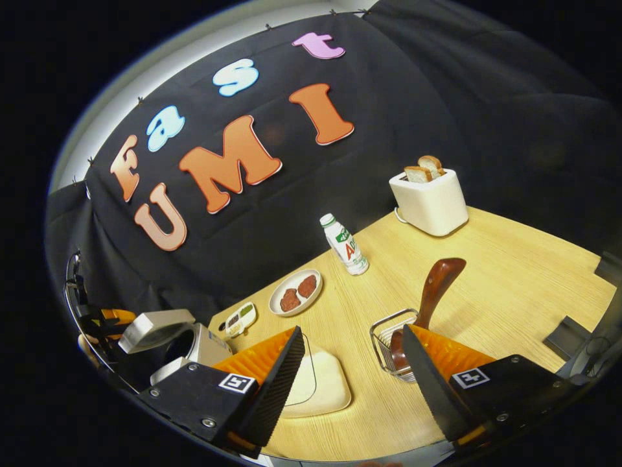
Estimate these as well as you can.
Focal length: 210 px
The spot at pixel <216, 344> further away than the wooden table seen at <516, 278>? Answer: yep
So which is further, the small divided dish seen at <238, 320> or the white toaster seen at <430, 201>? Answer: The small divided dish, by depth.
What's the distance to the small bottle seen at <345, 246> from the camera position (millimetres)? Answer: 491mm or so.
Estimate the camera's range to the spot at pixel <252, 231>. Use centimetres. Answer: About 79.1cm from the camera.
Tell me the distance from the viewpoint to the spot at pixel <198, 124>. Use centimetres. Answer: Its depth is about 61.4cm.
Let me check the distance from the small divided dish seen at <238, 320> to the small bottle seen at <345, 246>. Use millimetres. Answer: Best guess: 480mm.
